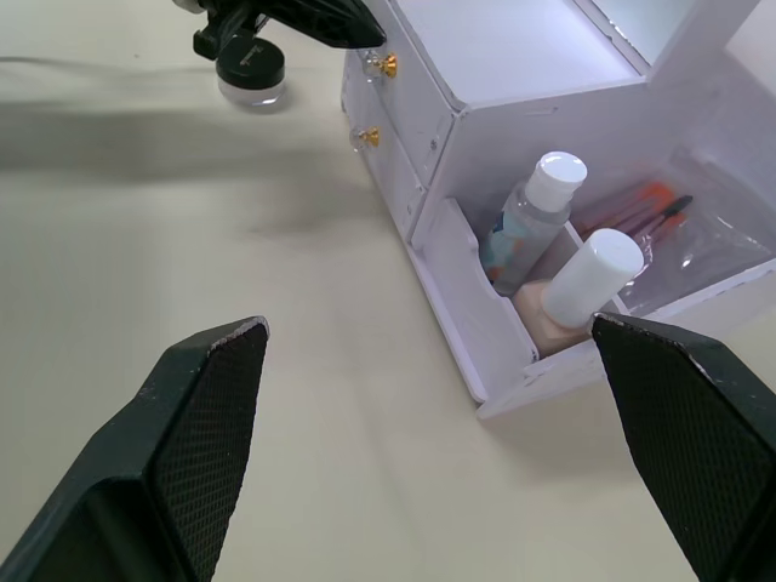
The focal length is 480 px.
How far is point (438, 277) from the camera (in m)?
0.286
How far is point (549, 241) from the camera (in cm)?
23.4
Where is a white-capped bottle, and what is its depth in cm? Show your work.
Location: (537, 209)
Endpoints: (506, 204), (554, 236)
Apparent size = sqrt((554 - 506)^2 + (236 - 204)^2) = 58 px
Actual size: about 3.0 cm
Depth = focal length * actual size / apparent size = 480 * 3.0 / 58 = 24.8 cm
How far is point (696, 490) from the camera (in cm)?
7.0
